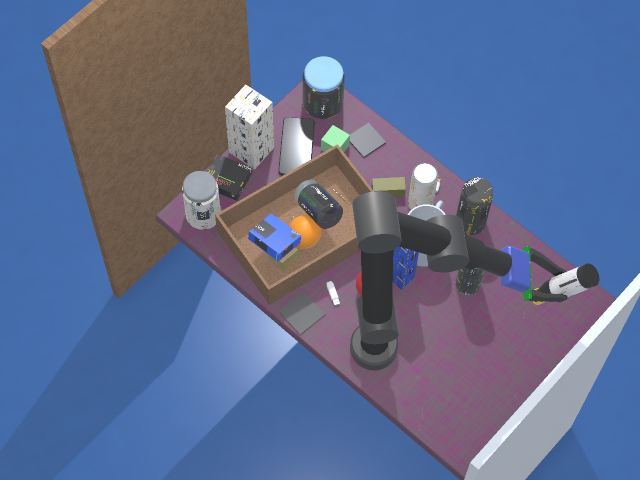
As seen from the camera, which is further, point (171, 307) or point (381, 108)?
point (381, 108)

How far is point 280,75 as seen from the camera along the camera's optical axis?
4028 millimetres

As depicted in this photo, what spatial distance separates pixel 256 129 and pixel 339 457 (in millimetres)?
1008

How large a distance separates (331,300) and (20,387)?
1.083 metres

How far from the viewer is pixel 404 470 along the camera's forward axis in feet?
11.560

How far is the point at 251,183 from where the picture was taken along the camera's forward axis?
3015 millimetres

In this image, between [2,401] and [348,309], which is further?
[2,401]

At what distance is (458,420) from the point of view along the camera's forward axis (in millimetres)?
2788

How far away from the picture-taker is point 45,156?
390.4 centimetres

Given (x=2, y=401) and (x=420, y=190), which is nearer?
(x=420, y=190)

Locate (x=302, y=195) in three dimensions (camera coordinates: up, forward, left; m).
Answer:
(0.090, 2.900, 0.036)

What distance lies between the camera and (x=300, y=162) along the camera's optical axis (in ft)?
9.941

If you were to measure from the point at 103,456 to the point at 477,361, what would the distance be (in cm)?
113.0

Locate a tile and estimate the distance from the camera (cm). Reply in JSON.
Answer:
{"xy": [301, 313], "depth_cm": 288.1}

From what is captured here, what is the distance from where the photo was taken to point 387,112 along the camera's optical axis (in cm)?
397.9

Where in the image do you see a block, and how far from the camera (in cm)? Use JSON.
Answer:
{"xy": [390, 185], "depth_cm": 297.9}

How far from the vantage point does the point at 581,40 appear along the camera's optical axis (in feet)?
13.427

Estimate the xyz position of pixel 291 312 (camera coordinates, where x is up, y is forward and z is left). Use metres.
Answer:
(-0.146, 2.882, 0.058)

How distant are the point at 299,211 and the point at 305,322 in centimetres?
25.2
